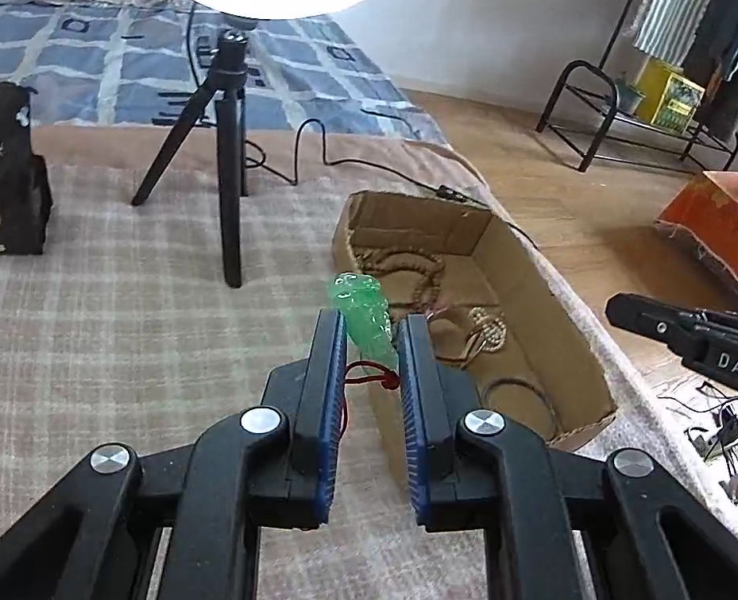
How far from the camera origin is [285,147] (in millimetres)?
580

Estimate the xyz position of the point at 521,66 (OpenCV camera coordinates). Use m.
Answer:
(0.691, -1.015, 1.925)

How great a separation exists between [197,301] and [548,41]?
2.097 metres

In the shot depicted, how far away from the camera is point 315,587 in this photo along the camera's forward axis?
0.251 meters

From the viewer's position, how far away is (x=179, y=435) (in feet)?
0.962

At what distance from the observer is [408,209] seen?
0.468 m

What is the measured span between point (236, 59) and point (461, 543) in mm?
380

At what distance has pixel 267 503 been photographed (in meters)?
0.073

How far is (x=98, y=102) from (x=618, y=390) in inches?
28.39

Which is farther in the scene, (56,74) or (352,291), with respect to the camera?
(56,74)

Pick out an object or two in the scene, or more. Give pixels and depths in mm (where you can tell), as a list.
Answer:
- green jade pendant (364, 314): 128 mm
- red cord (368, 377)
- cardboard box (574, 338): 387 mm

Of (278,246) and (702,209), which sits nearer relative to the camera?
(278,246)

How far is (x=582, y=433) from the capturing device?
0.315m

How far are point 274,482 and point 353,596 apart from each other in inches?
9.12

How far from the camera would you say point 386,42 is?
5.442 ft

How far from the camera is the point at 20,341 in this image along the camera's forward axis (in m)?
0.287

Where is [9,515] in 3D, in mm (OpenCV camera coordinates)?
(-204, 139, 209)

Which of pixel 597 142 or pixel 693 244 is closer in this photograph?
pixel 693 244
